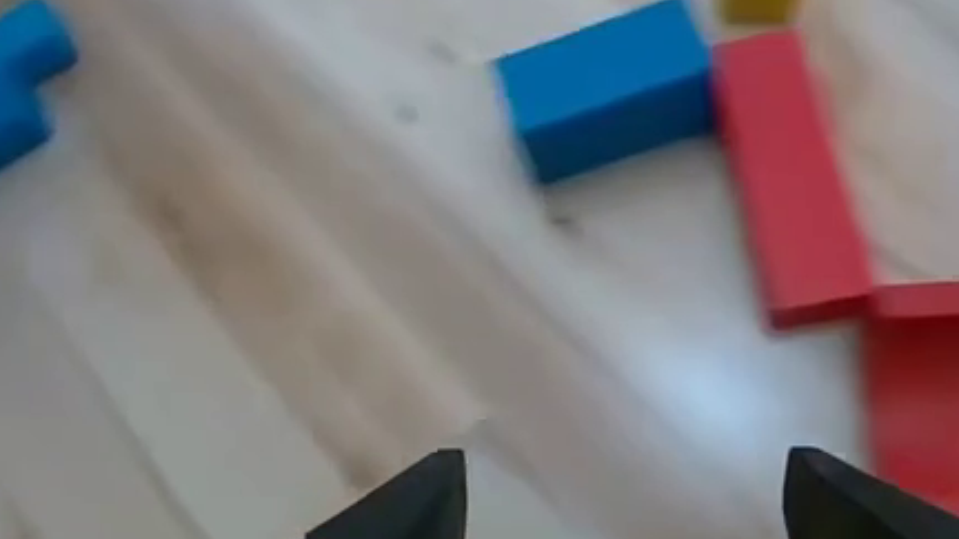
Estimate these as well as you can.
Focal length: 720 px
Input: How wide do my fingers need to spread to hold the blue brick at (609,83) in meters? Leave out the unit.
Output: 0.039
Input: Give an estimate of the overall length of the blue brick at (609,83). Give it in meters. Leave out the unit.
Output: 0.059
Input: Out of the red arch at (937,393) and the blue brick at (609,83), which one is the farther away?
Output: blue brick
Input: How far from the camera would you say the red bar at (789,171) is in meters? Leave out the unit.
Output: 0.202
